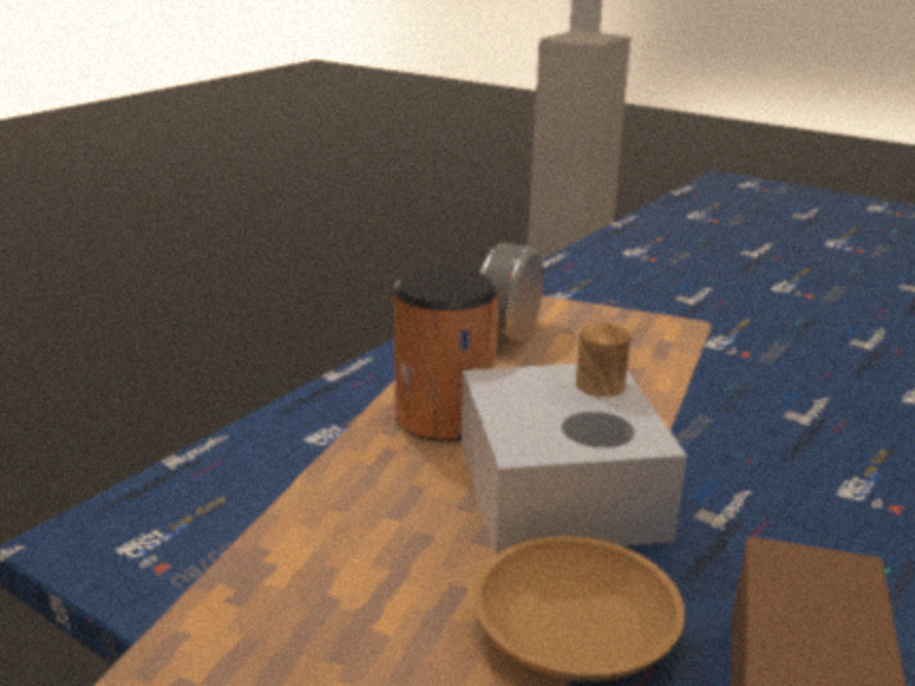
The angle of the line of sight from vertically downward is 65°.
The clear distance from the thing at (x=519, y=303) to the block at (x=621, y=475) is 13.5 centimetres.
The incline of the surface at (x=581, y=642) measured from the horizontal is 0°.
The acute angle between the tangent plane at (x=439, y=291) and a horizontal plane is 1°.
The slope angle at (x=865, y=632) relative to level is 0°.
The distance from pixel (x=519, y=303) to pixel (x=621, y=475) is 27.6 centimetres.
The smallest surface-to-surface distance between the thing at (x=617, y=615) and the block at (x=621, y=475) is 1.2 centimetres.
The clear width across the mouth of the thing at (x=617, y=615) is 10.3 centimetres.
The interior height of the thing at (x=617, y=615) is 1.7 centimetres.
